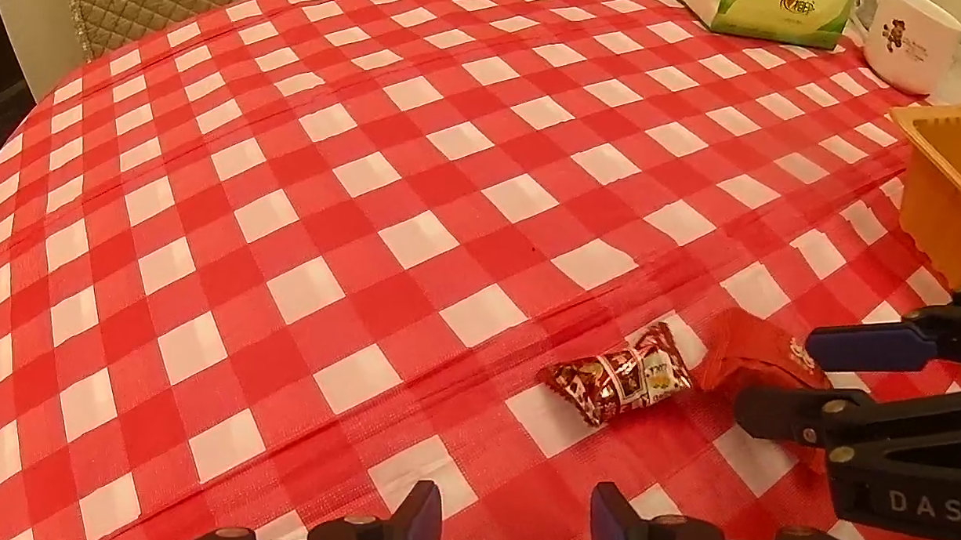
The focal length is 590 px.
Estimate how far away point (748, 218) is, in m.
0.276
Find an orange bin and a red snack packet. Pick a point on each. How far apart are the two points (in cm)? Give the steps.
Orange bin: at (953, 218), depth ≈ 24.1 cm
Red snack packet: at (609, 384), depth ≈ 20.4 cm
Offset in the image plane ≈ 21.5 cm
Depth offset = 24.1 − 20.4 = 3.7 cm
Straight-line distance = √(offset in the image plane² + depth offset²) = √(21.5² + 3.7²) = 21.8 cm
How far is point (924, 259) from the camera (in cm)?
27.8
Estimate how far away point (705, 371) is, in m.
0.214
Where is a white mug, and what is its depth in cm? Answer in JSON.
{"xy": [914, 38], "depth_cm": 36.2}
